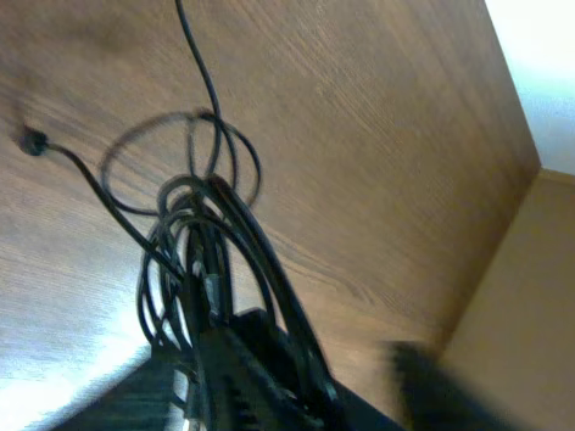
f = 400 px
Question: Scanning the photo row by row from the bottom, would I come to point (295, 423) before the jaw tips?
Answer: Yes

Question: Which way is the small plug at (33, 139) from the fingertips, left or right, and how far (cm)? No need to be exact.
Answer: Left 16 cm

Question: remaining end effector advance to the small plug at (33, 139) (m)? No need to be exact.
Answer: 0.17 m

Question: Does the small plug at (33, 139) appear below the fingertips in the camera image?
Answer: No

